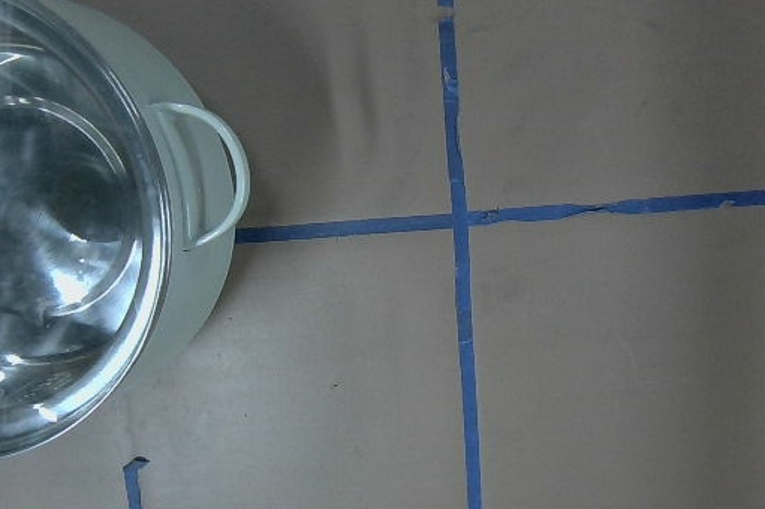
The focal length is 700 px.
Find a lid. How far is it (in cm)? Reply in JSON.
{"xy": [47, 222], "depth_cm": 42.4}
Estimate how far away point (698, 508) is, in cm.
50.1
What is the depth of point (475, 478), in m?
0.50
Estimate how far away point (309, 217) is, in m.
0.46
